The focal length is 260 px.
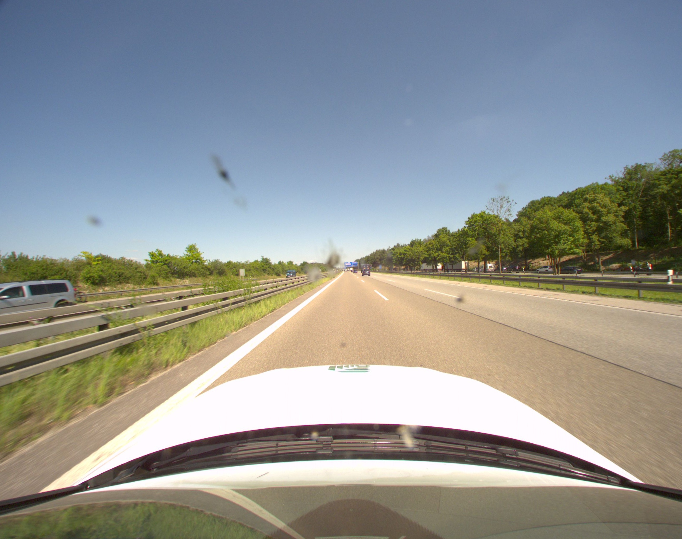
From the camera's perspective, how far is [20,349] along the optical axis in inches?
120

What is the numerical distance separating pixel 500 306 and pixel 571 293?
24.3ft

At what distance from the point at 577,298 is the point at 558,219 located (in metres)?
26.1

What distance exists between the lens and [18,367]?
281cm

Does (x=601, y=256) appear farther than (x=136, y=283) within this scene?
Yes

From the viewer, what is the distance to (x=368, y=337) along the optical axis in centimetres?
557

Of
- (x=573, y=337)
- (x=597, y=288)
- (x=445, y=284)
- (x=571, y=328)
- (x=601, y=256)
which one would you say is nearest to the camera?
(x=573, y=337)

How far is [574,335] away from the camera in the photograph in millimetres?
5407

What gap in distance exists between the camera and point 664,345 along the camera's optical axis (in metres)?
4.64

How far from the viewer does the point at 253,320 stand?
761 centimetres

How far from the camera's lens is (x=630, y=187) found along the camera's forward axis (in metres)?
54.9

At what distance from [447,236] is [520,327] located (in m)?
62.6

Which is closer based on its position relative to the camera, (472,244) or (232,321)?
(232,321)

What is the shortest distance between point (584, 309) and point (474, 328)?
5570 mm

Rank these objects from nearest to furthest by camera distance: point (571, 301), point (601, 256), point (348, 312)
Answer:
point (348, 312)
point (571, 301)
point (601, 256)

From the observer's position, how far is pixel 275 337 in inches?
223

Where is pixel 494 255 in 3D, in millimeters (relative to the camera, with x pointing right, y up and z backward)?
(27129, 2252, -46463)

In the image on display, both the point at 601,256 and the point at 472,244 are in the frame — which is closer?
the point at 472,244

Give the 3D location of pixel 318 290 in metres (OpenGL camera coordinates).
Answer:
(-1.98, -1.61, -18.65)

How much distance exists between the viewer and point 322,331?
20.6 ft

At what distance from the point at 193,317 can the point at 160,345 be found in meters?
1.52

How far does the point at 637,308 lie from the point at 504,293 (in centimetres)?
582

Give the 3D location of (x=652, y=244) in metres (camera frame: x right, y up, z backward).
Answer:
(70.22, 5.27, -58.32)
